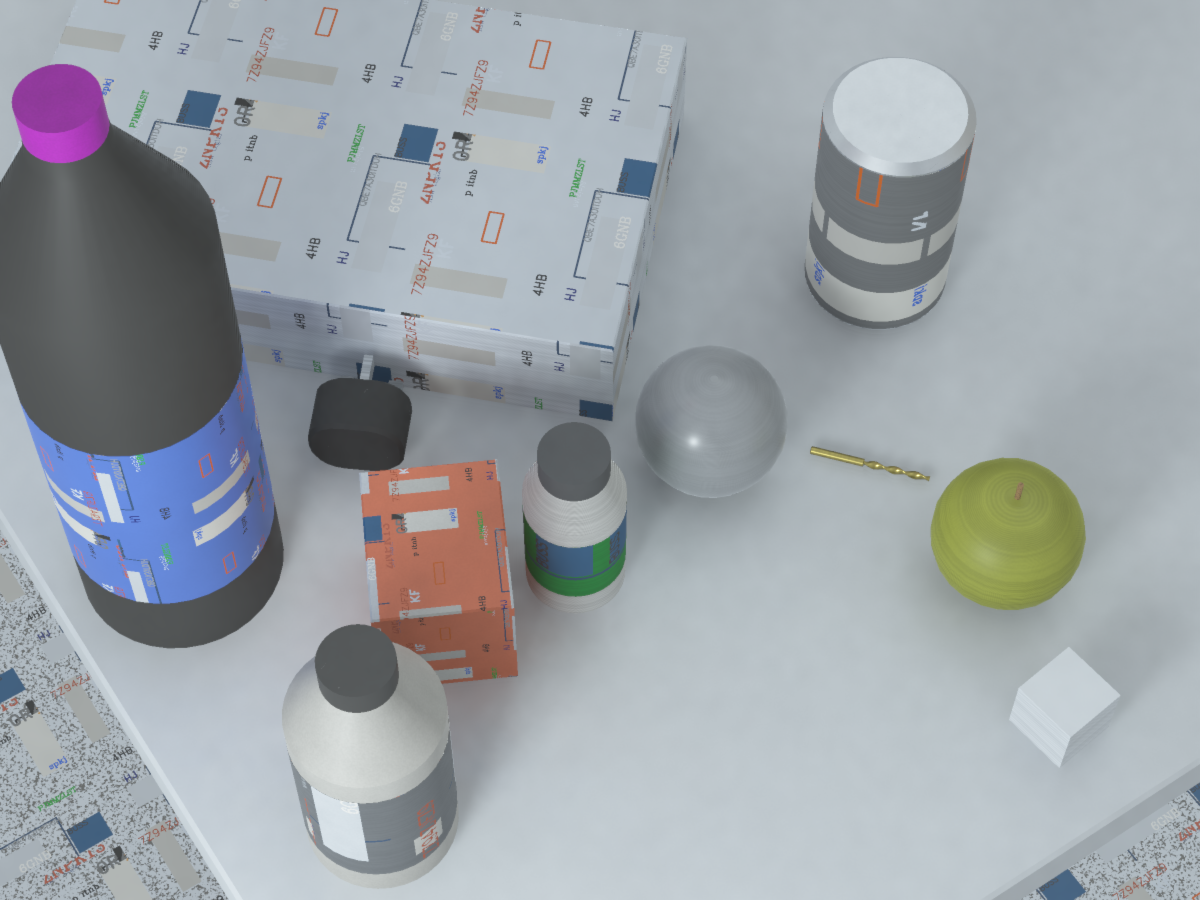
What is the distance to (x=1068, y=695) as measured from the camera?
3.470ft

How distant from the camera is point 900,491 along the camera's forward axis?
45.04 inches

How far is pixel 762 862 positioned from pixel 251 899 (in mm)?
208

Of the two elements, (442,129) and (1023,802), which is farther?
(442,129)

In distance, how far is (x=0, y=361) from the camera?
1180 mm

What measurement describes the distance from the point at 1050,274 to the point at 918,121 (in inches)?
5.66

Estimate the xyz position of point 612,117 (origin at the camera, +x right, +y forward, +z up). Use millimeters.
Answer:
(6, 1184, 153)

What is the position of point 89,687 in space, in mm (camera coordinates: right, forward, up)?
(-414, 2087, -192)

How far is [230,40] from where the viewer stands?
1.209 metres

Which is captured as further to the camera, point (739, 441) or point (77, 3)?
point (77, 3)

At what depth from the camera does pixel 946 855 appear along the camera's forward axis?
3.450ft

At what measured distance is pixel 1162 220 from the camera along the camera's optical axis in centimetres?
122.4

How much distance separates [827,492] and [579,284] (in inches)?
5.65

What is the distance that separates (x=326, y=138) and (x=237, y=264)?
80mm

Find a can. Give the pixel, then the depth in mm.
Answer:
(887,191), 1099 mm

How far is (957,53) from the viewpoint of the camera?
127.9 centimetres

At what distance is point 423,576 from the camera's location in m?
1.050

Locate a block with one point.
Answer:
(1064, 707)

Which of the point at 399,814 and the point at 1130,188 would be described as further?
the point at 1130,188
